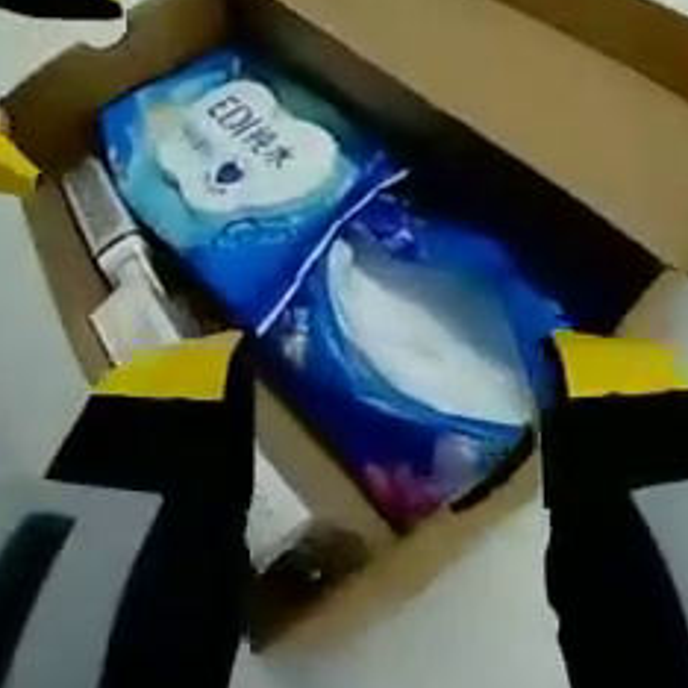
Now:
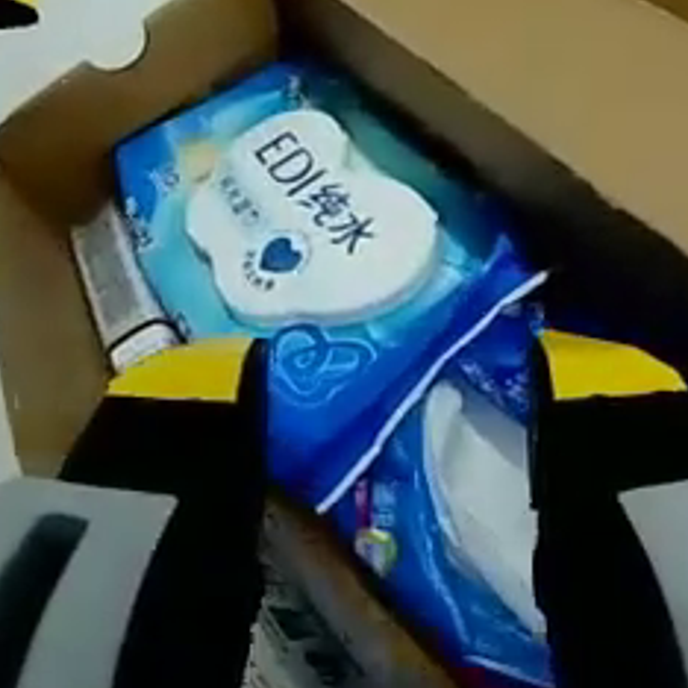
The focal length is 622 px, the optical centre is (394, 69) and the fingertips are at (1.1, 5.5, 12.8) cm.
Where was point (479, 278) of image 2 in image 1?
[364, 176]
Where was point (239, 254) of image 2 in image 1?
[199, 174]
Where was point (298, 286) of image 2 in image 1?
[242, 191]
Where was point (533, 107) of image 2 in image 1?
[418, 74]
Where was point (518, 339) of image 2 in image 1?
[394, 215]
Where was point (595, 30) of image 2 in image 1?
[456, 22]
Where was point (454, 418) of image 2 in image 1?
[348, 264]
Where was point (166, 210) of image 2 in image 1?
[139, 154]
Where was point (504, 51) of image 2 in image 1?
[386, 32]
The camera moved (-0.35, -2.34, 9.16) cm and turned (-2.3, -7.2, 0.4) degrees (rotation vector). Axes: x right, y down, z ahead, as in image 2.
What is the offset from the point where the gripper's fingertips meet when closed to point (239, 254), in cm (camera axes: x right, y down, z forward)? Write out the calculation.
Same point in image 1: (199, 174)
Lens distortion: small
Corrected for the turn = (199, 174) rotated by (2.3, 7.2, -0.4) degrees = (284, 147)
Parallax in y = 147 - 254 = -107 px
Pixels from centre = 147 - 69 = 78 px
Depth = (focal length * move down - pixels from centre * move ahead) / parallax = (622 * (-2.34) - 78 * 9.16) / (-107) = (-1455.48 - 714.48) / (-107) = -2169.96 / (-107) = 20.3 cm
Right of the camera ≈ -5.3 cm
Down from the camera ≈ 6.4 cm
From the fingertips = (right, down, depth) - fingertips = (-5.3, 6.4, 20.3) - (1.1, 5.5, 12.8) = (-6.4, 0.9, 7.5) cm
Would the fingertips close on that exact spot? no
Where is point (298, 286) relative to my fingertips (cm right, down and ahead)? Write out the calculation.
Same point in image 1: (242, 191)
Lens distortion: small
Corrected for the turn = (242, 191) rotated by (2.3, 7.2, -0.4) degrees = (324, 164)
Parallax in y = 164 - 286 = -122 px
Pixels from centre = 164 - 69 = 95 px
Depth = (focal length * move down - pixels from centre * move ahead) / parallax = (622 * (-2.34) - 95 * 9.16) / (-122) = (-1455.48 - 870.2) / (-122) = -2325.68 / (-122) = 19.1 cm
Right of the camera ≈ -3.1 cm
Down from the camera ≈ 7.0 cm
From the fingertips = (right, down, depth) - fingertips = (-3.1, 7.0, 19.1) - (1.1, 5.5, 12.8) = (-4.2, 1.5, 6.3) cm
Would the fingertips close on that exact spot? no
